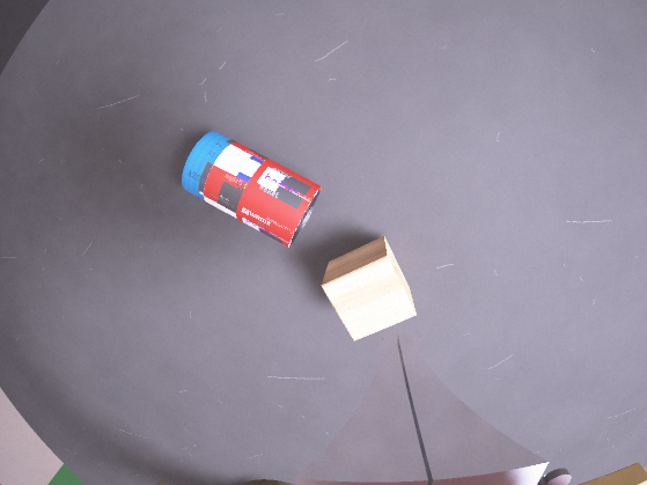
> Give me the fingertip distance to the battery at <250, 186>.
Approximately 0.092 m.
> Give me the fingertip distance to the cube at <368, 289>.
Approximately 0.054 m.
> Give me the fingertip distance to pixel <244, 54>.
Approximately 0.160 m.
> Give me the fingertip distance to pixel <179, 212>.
Approximately 0.149 m.
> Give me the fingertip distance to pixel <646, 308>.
Approximately 0.228 m.
